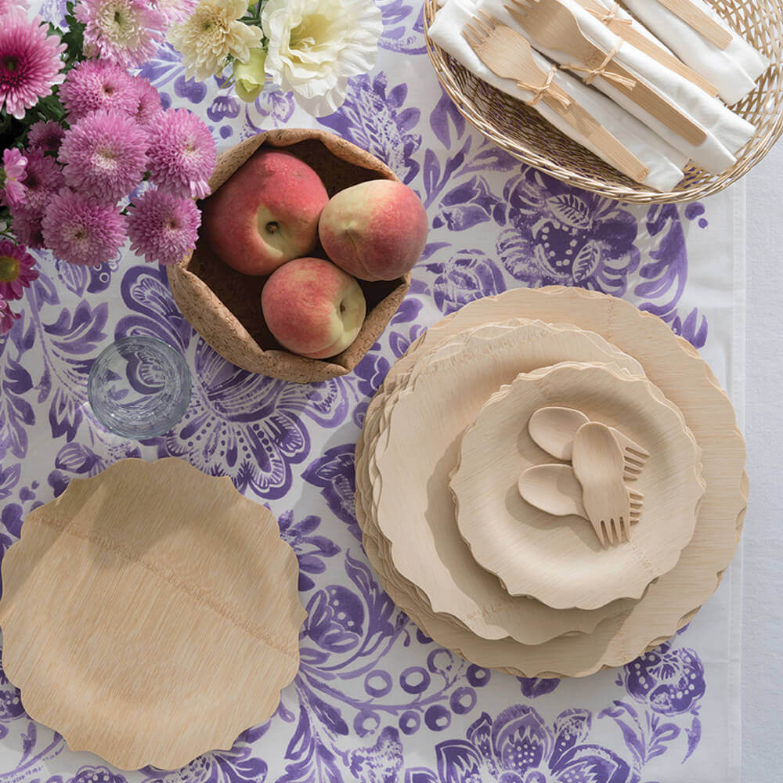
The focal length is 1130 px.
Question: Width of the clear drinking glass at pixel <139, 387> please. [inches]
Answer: 2.9 inches

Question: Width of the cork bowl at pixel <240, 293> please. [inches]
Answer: 6.5 inches

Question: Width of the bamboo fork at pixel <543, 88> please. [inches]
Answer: 1.2 inches

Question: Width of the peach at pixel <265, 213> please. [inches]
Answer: 3.3 inches

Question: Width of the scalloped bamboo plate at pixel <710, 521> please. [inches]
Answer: 11.1 inches

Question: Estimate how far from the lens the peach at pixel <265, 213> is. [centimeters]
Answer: 74.1 centimeters

